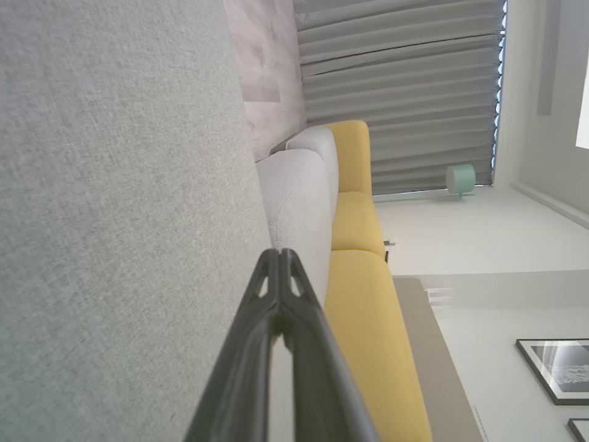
[request] What's the camera depth reading for point (x=167, y=401) (cm)? Roughly is fine.
[reply] Depth: 16 cm.
[request] Checking: how far is point (x=499, y=74) from my camera right now (cm)? Roughly is fine.
[reply] Estimated at 316 cm.
[request] Which is the more faraway one, point (x=462, y=352) or point (x=499, y=121)?
[reply] It's point (x=499, y=121).
[request] Quick check: how far is point (x=464, y=344) from point (x=494, y=115) (cm)? Roughly is fine.
[reply] ~268 cm
